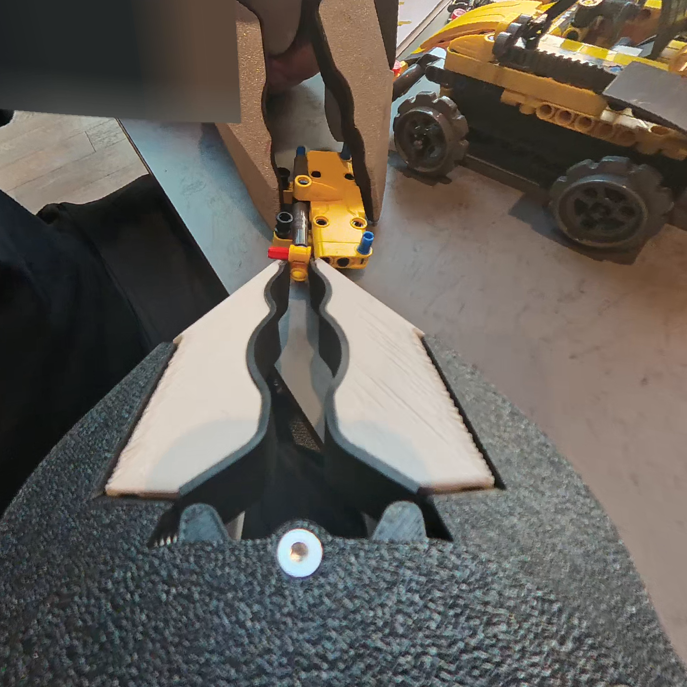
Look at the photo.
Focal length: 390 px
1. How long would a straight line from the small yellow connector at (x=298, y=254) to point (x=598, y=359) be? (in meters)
0.117 metres
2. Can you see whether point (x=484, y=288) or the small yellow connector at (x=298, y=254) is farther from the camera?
point (x=484, y=288)
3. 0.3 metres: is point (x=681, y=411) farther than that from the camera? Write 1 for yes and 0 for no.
0
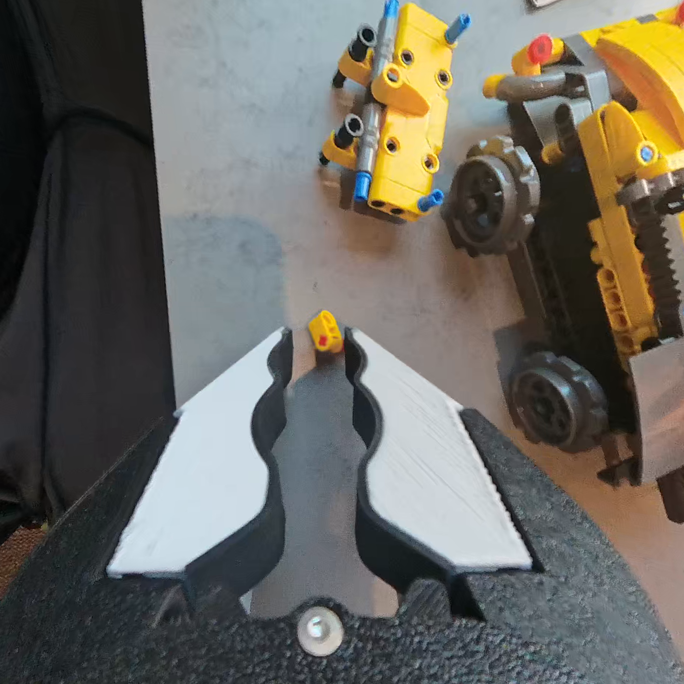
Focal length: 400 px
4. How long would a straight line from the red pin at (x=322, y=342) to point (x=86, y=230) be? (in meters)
0.167 metres
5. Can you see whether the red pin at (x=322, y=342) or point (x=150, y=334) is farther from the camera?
point (x=150, y=334)
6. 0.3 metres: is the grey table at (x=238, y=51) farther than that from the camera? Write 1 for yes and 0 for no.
0
